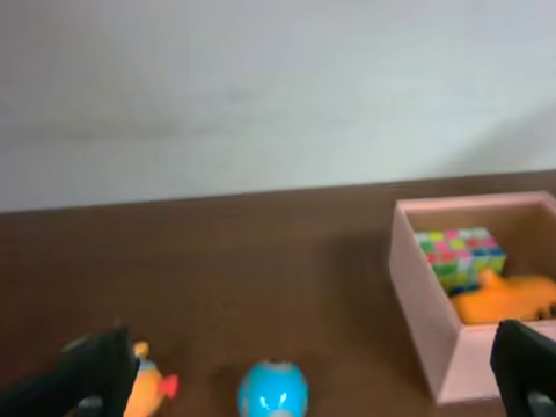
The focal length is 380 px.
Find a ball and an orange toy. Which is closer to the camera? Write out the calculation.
Ball: at (273, 388), depth ≈ 29.6 cm
Orange toy: at (518, 297), depth ≈ 35.9 cm
Depths: 29.6 < 35.9
Closer to the camera: ball
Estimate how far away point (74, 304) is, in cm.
44.8
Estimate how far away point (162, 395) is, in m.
0.326
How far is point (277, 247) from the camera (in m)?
0.533
